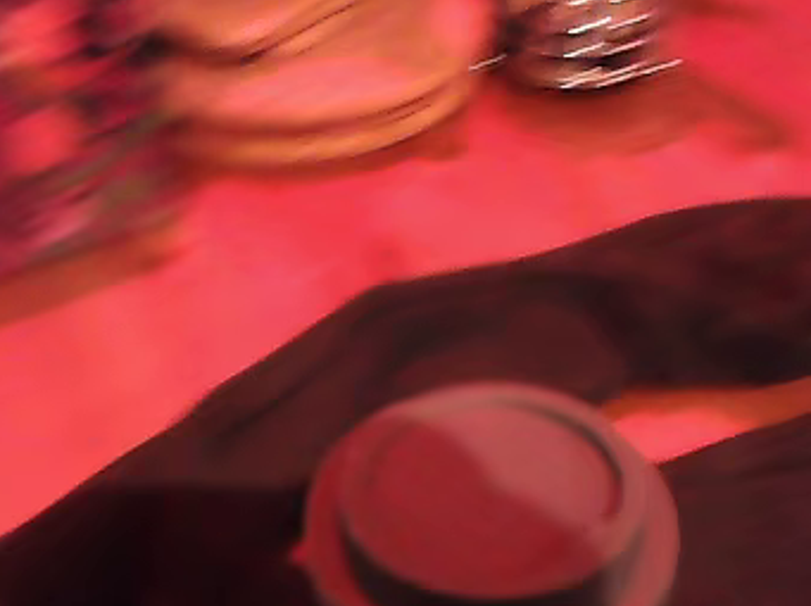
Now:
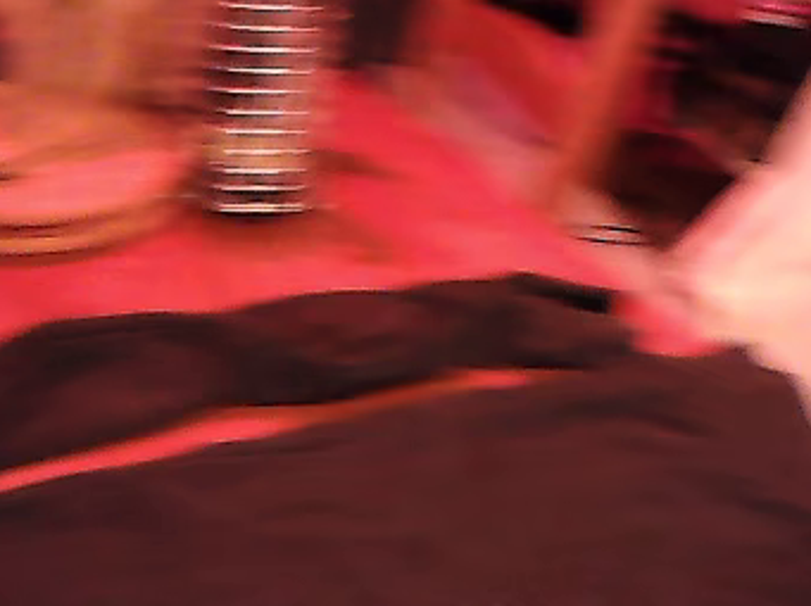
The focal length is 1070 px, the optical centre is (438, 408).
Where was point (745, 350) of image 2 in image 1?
out of view
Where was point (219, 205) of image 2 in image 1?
[556, 79]
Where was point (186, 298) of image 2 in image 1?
[530, 217]
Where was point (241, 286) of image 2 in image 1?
[598, 195]
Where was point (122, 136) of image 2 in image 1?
out of view
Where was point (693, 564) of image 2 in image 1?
out of view
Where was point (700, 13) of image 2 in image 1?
out of view
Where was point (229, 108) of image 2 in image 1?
out of view
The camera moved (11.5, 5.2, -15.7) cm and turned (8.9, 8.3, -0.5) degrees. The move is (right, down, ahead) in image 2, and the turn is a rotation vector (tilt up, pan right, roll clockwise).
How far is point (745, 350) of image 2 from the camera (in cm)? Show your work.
Match in image 1: out of view, so can't triangulate
Depth ≈ 60.1 cm
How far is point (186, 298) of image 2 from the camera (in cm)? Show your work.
Match in image 1: (530, 217)
Lens distortion: small
With the camera's turn undone = (530, 217) rotated by (-8.9, -8.3, 0.5) degrees = (375, 386)
Disparity in x = 375 - 186 = 189 px
Pixels from centre = 375 - 438 = -63 px
Depth = (focal length · move right - pixels from centre · move ahead) / disparity = (1070 · 11.5 - (-63) · (-15.7)) / 189 = (12305 - 989.1) / 189 = 11315.9 / 189 = 59.9 cm
